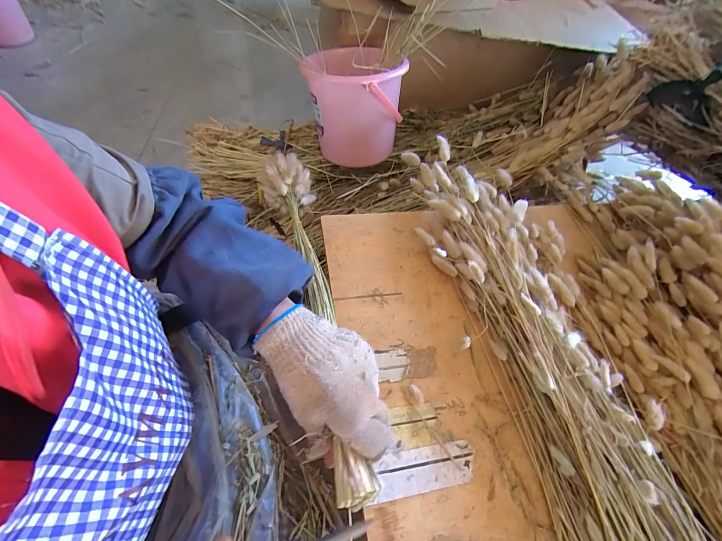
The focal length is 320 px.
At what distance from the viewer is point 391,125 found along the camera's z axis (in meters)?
0.69

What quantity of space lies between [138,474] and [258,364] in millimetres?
223

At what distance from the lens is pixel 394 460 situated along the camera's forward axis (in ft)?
1.08

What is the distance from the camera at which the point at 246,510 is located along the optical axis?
32.2 cm

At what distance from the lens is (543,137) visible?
720mm

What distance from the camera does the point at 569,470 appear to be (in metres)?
0.32

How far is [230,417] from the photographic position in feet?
1.21

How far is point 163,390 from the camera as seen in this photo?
8.84 inches

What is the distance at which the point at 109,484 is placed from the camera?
178mm

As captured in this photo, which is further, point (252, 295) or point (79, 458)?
point (252, 295)

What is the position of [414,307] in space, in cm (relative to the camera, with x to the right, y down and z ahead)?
(7.2, 5.0, 43.3)

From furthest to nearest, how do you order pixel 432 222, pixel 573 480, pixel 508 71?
pixel 508 71 → pixel 432 222 → pixel 573 480

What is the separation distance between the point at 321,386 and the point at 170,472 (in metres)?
0.12

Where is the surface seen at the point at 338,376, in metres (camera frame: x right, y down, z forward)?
(-0.018, 0.084, 0.256)

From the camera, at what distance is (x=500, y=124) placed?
810 mm

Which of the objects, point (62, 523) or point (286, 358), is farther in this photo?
point (286, 358)

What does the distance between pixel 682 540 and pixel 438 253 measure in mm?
347

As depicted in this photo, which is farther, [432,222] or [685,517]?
[432,222]

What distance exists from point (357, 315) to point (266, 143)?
64.9cm

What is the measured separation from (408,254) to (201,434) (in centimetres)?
33.9

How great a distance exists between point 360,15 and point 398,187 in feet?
1.16

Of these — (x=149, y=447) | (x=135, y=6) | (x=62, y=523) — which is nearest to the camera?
(x=62, y=523)

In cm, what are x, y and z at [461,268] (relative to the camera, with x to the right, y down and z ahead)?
(13.9, -0.2, 45.0)
